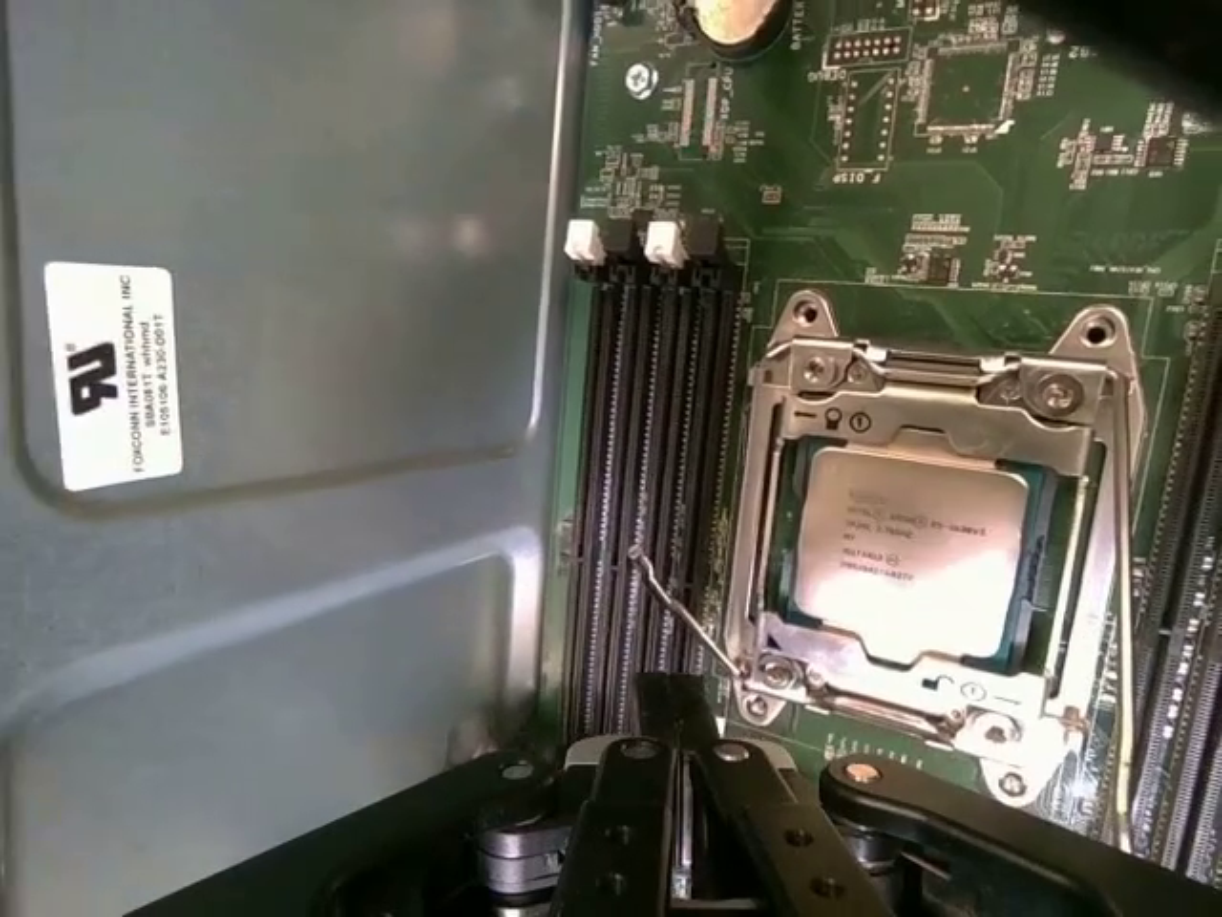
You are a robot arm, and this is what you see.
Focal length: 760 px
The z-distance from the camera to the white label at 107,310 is 0.10 m.
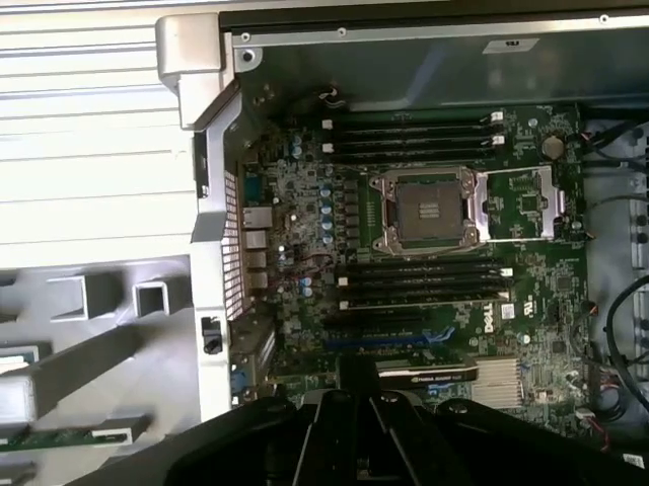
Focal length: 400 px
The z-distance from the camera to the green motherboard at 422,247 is 0.36 m.
